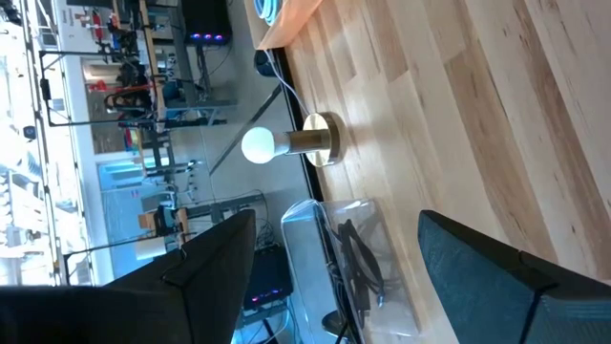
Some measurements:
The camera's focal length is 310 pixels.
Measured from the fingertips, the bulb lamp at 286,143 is 0.41 meters away.
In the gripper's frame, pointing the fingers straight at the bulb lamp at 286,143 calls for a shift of 0.05 meters left and 0.07 meters down.
